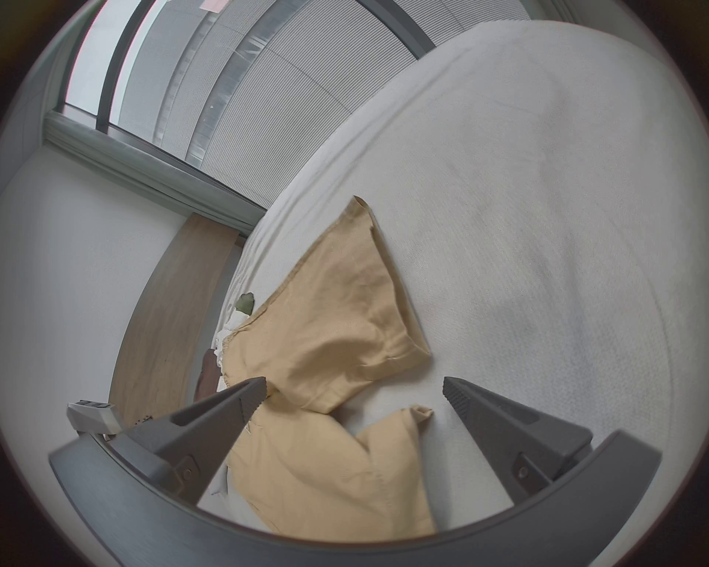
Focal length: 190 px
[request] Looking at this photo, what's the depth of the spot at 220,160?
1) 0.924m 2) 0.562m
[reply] 1) 0.924m
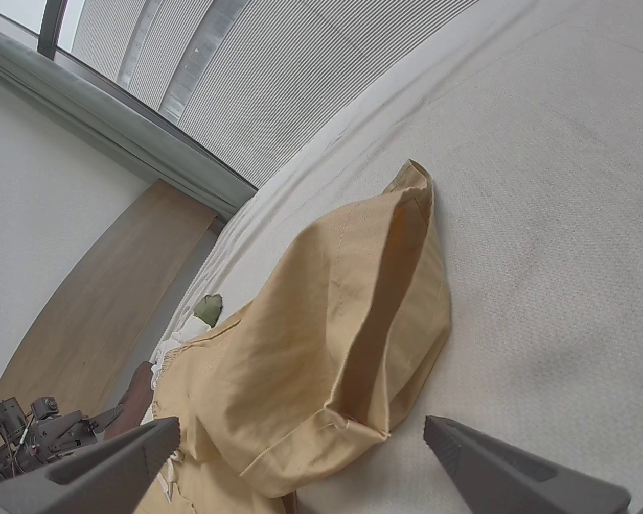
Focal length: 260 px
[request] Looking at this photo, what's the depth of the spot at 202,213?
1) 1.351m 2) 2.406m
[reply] 1) 1.351m
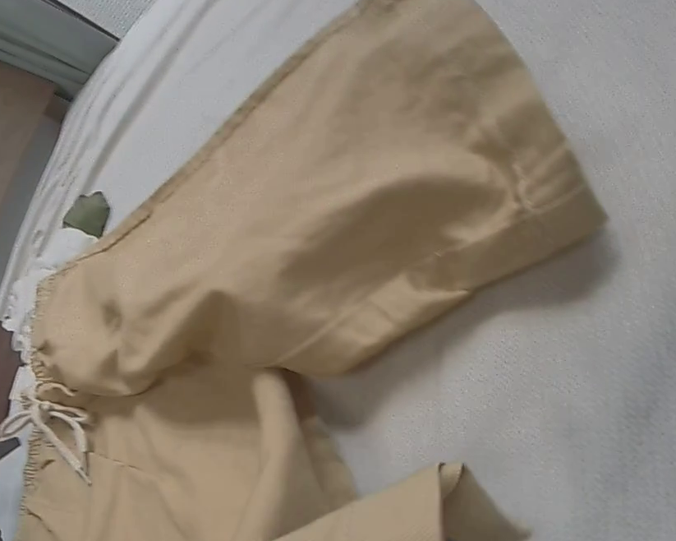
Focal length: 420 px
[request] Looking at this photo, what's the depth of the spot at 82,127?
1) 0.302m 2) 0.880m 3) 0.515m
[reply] 2) 0.880m
